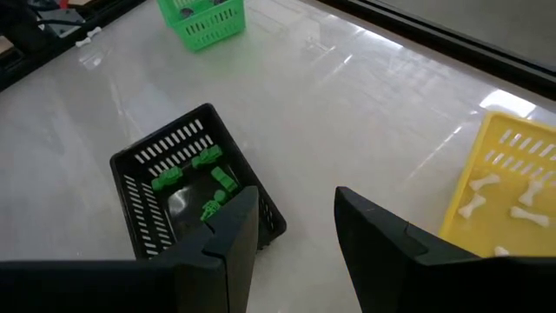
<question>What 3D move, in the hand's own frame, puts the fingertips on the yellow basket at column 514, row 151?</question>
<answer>18.5 cm right, 2.3 cm down, 12.0 cm forward</answer>
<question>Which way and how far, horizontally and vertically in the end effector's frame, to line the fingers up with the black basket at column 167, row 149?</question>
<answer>12.3 cm left, 4.2 cm down</answer>
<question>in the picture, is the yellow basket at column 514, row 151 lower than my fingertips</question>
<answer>No</answer>
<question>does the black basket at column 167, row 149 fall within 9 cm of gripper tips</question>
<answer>No</answer>
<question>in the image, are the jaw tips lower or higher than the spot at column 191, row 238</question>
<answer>Higher</answer>
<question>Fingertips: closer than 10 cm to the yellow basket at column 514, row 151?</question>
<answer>No</answer>
